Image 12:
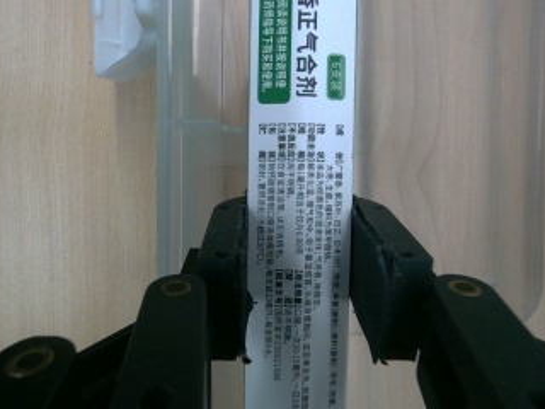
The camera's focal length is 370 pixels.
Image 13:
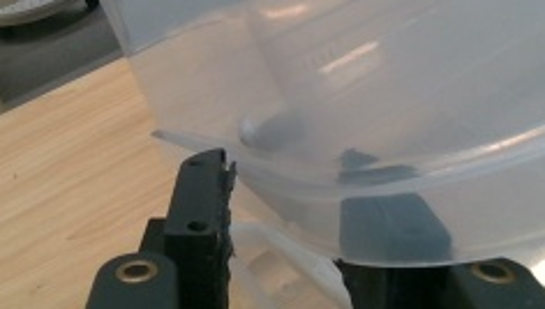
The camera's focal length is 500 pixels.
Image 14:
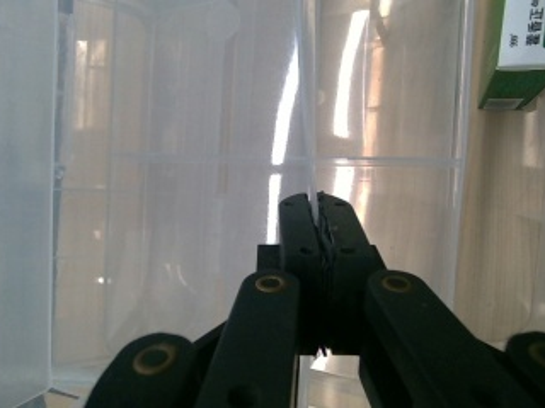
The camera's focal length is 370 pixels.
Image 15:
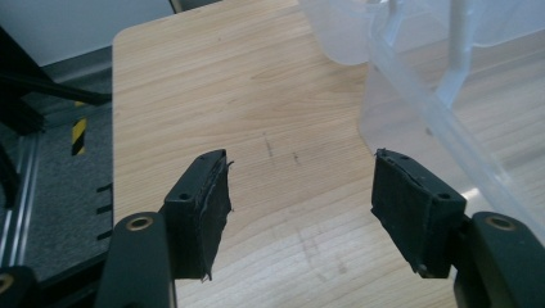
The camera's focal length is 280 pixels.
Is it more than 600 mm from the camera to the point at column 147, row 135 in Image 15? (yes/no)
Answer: no
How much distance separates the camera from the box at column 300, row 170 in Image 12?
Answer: 90 mm
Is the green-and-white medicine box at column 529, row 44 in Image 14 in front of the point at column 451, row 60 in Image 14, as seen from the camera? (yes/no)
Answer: yes
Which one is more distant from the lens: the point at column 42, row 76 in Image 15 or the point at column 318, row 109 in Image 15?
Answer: the point at column 42, row 76 in Image 15
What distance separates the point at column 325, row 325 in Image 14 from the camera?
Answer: 82 mm
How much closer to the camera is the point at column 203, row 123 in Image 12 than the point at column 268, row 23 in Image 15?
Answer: 177 mm
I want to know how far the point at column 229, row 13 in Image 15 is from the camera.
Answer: 394 mm
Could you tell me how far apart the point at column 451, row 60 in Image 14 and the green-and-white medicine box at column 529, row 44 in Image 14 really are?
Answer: 103 mm
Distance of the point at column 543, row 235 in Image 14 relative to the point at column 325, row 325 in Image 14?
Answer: 236 mm
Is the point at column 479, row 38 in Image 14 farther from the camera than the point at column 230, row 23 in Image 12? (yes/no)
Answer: yes
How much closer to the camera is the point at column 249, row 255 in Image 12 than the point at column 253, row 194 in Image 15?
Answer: 150 mm
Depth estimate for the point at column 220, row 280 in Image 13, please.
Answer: 81 mm
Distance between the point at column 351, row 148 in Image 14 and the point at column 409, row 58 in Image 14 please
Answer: 78 mm
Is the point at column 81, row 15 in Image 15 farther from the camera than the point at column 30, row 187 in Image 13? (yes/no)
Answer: yes
